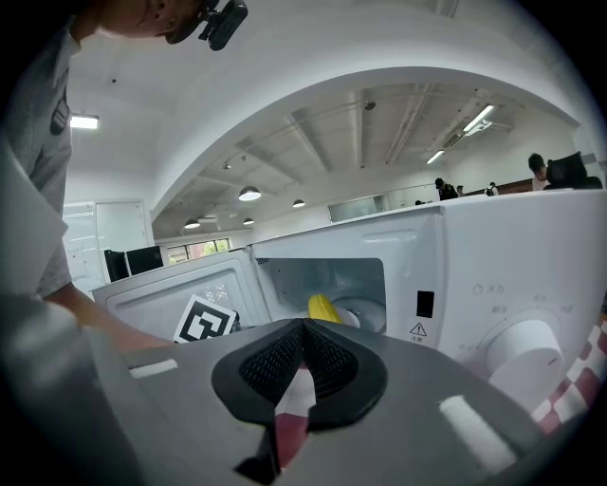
Looking at this photo, what's the depth of pixel (245, 126)? I need it in feet. A rough figure will do.
~4 feet
Pixel (425, 175) — depth? I need it in feet. A rough figure will do.
~13 feet
What is the depth value of pixel (311, 137)? I need it in feet. A rough figure will do.
~10 feet
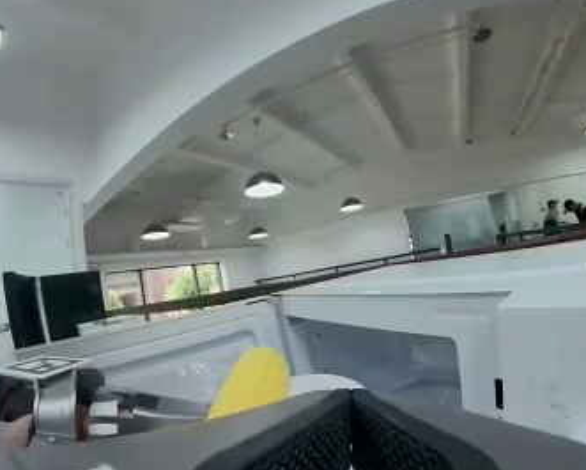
Looking at this photo, what's the depth of pixel (447, 181)? I need it in feet. A rough figure will do.
~15 feet
Pixel (307, 268) — depth? I need it in feet. A rough figure will do.
~18 feet
What is the depth value of pixel (169, 89)? I need it in feet. A rough figure will do.
~6 feet
